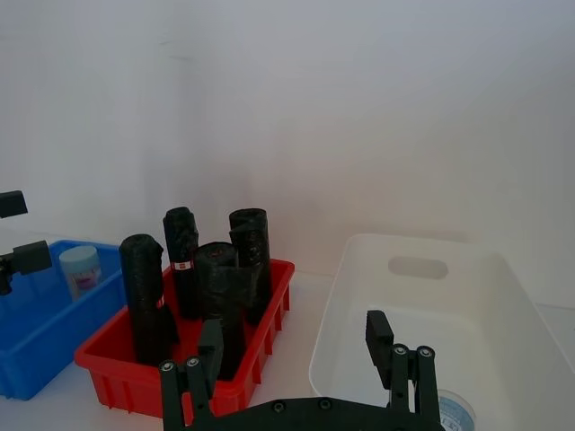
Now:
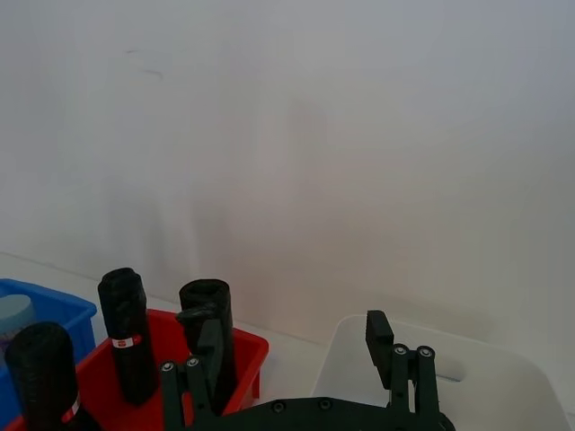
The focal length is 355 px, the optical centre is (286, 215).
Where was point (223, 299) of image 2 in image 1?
[263, 219]
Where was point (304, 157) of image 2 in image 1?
[311, 118]
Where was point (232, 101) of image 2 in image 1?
[251, 78]
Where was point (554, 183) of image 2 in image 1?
[498, 121]
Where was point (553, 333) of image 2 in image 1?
[509, 239]
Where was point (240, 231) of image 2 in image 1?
[260, 186]
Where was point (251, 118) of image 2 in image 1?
[267, 90]
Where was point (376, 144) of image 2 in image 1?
[367, 102]
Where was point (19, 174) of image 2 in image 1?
[60, 157]
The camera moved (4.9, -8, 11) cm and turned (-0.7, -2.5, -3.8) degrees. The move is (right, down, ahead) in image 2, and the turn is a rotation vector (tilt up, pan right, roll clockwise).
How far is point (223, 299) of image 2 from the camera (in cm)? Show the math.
Same point in image 1: (263, 219)
Lens distortion: small
Without the rotation = (263, 219) rotated by (0.7, 2.5, 3.8) degrees = (278, 214)
Shift in y = 214 - 299 = -85 px
Pixels from centre = 214 - 215 = -1 px
Depth = (focal length * move down - pixels from centre * move ahead) / shift = (355 * (-8) - (-1) * 11) / (-85) = (-2840 - (-11)) / (-85) = -2829 / (-85) = 33.3 cm
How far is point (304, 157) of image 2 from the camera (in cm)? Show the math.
Same point in image 1: (311, 118)
Lens distortion: small
Without the rotation = (311, 118) rotated by (0.7, 2.5, 3.8) degrees = (333, 115)
Shift in y = 115 - 157 = -42 px
Pixels from centre = 115 - 215 = -100 px
Depth = (focal length * move down - pixels from centre * move ahead) / shift = (355 * (-8) - (-100) * 11) / (-42) = (-2840 - (-1100)) / (-42) = -1740 / (-42) = 41.4 cm
